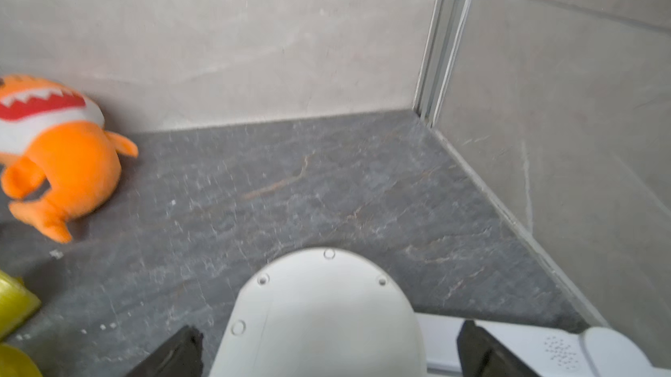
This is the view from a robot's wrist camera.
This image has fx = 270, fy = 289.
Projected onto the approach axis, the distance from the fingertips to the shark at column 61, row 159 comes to 19.5 cm.
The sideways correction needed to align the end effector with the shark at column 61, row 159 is 28.7 cm left.
